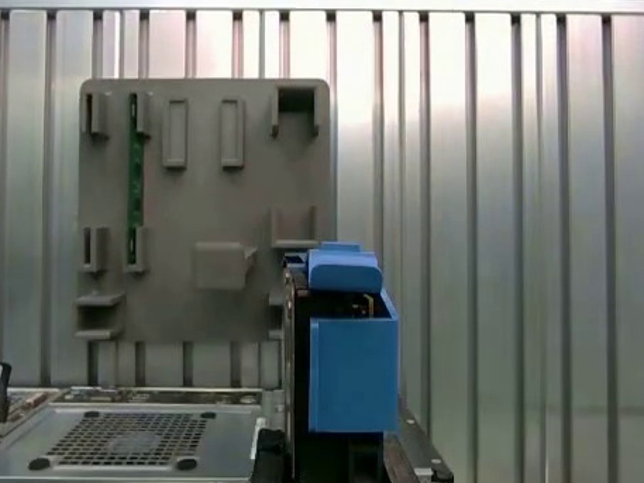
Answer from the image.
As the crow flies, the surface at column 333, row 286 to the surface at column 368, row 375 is 2.1 cm.
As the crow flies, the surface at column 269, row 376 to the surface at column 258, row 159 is 17.7 cm.
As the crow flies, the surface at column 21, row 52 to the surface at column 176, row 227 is 19.8 cm.
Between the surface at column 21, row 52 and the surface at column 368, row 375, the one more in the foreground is the surface at column 368, row 375.
